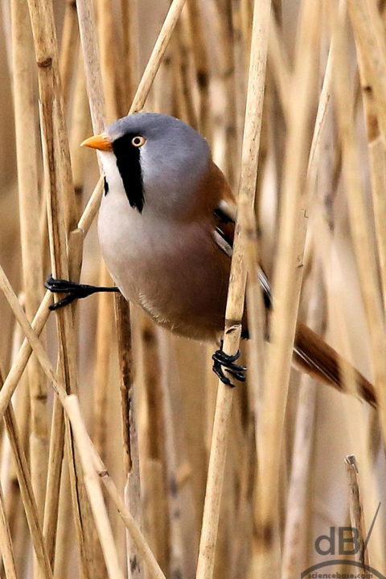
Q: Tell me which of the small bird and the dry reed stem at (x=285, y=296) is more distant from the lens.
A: small bird
